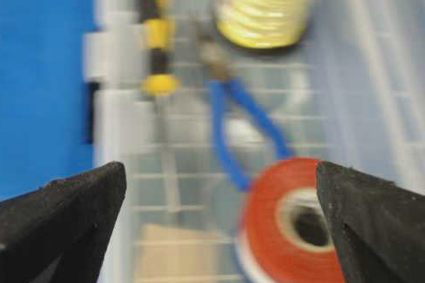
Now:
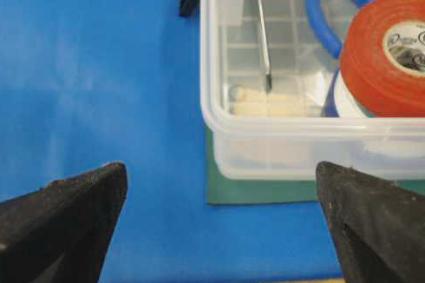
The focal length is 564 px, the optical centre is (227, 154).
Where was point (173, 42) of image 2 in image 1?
[76, 173]
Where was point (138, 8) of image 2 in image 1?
[40, 133]
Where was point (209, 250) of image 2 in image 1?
out of view
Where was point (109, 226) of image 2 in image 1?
on the gripper
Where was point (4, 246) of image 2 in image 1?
on the gripper
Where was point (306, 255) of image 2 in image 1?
out of view
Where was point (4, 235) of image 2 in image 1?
on the gripper
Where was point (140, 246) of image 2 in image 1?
out of view
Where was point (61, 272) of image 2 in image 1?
on the gripper
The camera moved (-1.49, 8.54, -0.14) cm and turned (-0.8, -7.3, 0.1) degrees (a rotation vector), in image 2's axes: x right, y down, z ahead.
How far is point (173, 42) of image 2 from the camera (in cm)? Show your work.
Same point in image 1: (76, 173)
Lens distortion: small
Without the rotation = (76, 173) rotated by (0.8, 7.3, -0.1) degrees = (151, 165)
Parallax in y = 165 - 42 = 123 px
Pixels from centre = 165 - 154 = 11 px
Depth = (focal length * move down - pixels from centre * move ahead) / parallax = (564 * 8.54 - 11 * (-0.14)) / 123 = (4816.56 - (-1.54)) / 123 = 4818.1 / 123 = 39.2 cm
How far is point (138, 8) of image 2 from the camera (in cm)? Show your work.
Same point in image 1: (40, 133)
Lens distortion: small
Without the rotation = (40, 133) rotated by (0.8, 7.3, -0.1) degrees = (117, 126)
Parallax in y = 126 - 8 = 118 px
Pixels from centre = 126 - 154 = -28 px
Depth = (focal length * move down - pixels from centre * move ahead) / parallax = (564 * 8.54 - (-28) * (-0.14)) / 118 = (4816.56 - 3.92) / 118 = 4812.64 / 118 = 40.8 cm
